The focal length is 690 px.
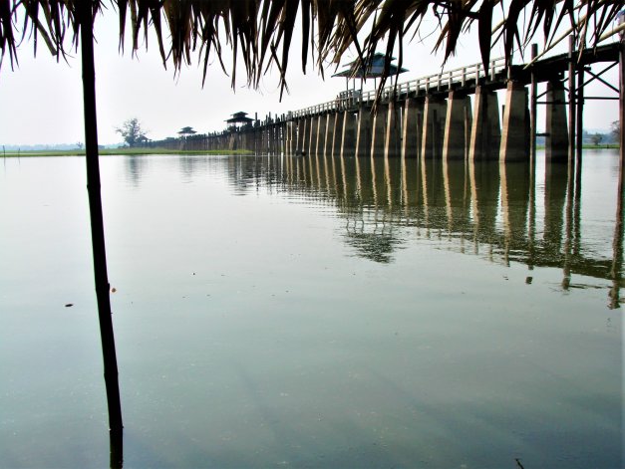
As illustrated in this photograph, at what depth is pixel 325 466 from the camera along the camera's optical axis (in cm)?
279

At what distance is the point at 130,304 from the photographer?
18.3 feet

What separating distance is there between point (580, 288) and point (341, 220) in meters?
5.34

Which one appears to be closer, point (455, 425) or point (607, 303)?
point (455, 425)

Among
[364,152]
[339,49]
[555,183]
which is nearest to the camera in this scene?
[339,49]

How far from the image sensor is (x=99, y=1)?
9.34ft

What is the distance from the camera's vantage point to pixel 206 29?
2603 mm

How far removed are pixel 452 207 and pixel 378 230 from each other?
3127mm

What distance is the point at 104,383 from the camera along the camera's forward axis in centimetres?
376

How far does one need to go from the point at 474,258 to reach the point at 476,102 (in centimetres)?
2620

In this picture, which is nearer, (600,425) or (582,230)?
(600,425)

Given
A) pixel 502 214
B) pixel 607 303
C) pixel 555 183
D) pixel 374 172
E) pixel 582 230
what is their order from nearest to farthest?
pixel 607 303 → pixel 582 230 → pixel 502 214 → pixel 555 183 → pixel 374 172

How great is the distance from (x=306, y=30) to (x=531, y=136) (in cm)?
2373

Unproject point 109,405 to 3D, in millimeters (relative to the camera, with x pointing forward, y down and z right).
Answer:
(2982, 740, -878)

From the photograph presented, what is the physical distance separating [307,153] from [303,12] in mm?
63183

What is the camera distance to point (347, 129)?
5425 centimetres

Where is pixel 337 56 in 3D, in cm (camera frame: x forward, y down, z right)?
(282, -73, 10)

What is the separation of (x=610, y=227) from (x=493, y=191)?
629cm

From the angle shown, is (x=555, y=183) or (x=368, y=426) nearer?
(x=368, y=426)

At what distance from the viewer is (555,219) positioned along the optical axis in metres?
10.1

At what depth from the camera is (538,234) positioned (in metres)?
8.67

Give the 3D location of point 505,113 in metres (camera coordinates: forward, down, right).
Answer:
(28.79, -5.07, 8.06)

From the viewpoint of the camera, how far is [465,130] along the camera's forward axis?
35130mm
